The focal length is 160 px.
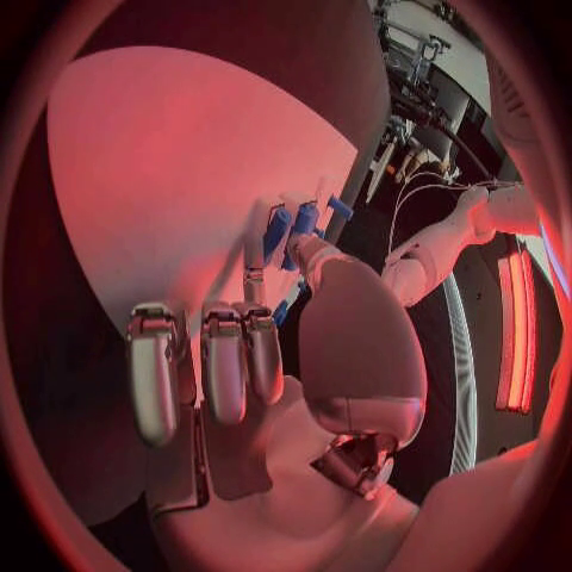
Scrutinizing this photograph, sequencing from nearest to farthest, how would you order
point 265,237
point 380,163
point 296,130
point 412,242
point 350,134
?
point 296,130 < point 265,237 < point 350,134 < point 412,242 < point 380,163

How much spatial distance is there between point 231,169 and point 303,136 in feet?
0.248

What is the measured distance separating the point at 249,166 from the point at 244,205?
23 millimetres

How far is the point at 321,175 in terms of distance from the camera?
0.183m

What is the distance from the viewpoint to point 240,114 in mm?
66

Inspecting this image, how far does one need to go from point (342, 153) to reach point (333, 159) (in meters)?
0.035

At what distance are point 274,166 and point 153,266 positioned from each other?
0.100 m

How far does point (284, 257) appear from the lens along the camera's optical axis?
0.560ft

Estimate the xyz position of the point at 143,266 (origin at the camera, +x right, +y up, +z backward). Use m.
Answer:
(-0.073, 0.008, -0.066)

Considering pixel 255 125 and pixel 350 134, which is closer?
pixel 255 125

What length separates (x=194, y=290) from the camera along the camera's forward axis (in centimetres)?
10.9

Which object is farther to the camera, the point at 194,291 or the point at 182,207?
the point at 194,291

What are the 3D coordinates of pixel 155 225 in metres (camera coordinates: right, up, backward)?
(-0.062, 0.023, -0.062)

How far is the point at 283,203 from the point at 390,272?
324mm

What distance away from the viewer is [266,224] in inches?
5.57

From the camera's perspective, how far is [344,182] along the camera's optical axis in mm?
293

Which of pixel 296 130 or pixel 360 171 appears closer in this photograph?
pixel 296 130

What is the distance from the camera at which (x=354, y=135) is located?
21.0 centimetres

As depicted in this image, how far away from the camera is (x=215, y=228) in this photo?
0.319 ft

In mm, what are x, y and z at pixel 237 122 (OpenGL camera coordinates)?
(-24, 71, -68)

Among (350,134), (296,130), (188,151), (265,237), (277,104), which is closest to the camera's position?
(188,151)

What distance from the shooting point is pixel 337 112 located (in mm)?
135

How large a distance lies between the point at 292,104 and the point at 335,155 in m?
0.126
